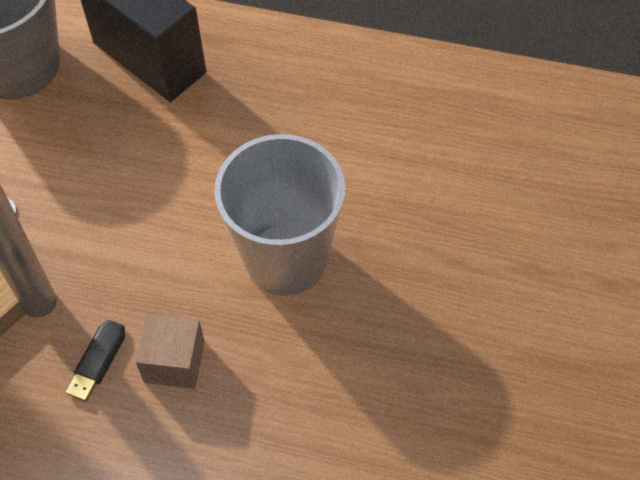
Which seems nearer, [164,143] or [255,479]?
[255,479]

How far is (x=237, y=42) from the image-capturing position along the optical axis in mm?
723

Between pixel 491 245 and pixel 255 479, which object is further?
pixel 491 245

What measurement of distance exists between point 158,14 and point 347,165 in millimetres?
146

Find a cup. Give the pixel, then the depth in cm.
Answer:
(281,207), 63.5 cm

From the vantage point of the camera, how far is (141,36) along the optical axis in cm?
65.7

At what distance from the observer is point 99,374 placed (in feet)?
1.97

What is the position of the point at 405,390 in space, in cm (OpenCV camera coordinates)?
(4.7, 8.3, 59.9)

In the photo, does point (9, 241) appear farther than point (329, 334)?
No

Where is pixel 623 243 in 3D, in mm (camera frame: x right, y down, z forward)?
(180, 2, 643)

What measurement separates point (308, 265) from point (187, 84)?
0.17 metres

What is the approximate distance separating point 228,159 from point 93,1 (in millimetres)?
166

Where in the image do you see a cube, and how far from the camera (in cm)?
[170, 351], 58.1 cm

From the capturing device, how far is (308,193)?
0.62m

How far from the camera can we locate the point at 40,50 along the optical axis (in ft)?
2.20

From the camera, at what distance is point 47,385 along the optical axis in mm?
604

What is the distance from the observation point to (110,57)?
71.8cm

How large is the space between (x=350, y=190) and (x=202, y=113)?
0.11 meters

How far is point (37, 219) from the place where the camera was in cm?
65.7
